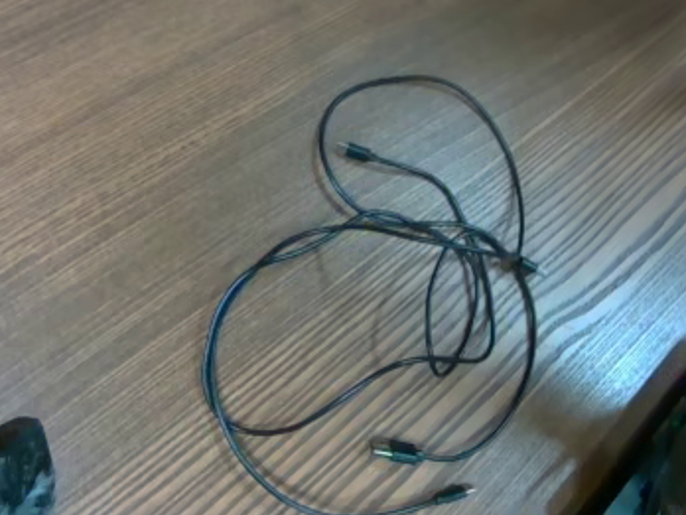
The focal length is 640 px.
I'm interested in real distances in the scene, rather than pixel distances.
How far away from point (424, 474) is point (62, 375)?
22.9 cm

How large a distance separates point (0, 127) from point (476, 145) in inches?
12.44

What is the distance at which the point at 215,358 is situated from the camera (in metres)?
0.389

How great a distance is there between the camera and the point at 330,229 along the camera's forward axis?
1.400 ft

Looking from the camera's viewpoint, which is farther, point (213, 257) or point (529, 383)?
point (529, 383)

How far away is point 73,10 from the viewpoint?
398mm

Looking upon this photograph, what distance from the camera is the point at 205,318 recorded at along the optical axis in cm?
39.1

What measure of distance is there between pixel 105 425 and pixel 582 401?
32.4cm

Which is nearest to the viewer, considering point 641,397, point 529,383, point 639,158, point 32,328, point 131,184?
point 32,328

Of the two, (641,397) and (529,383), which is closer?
(529,383)

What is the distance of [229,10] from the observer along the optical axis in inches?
16.97

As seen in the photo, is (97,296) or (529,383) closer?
(97,296)

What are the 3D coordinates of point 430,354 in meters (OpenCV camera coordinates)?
(0.060, 0.065, 0.434)

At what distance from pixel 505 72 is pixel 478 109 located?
0.045m

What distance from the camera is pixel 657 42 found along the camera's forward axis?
557 mm

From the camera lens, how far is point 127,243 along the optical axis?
384mm

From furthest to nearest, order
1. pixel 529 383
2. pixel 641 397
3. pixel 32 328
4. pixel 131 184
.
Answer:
pixel 641 397, pixel 529 383, pixel 131 184, pixel 32 328

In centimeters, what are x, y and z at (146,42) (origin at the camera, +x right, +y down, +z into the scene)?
(-12.6, -13.9, 40.9)

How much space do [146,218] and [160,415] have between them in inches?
4.58

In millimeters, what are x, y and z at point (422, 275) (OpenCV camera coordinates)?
(56, 12, 442)

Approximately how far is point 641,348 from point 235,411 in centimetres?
31.4

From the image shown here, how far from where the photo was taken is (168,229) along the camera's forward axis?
0.394m

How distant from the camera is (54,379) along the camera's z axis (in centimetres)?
36.0
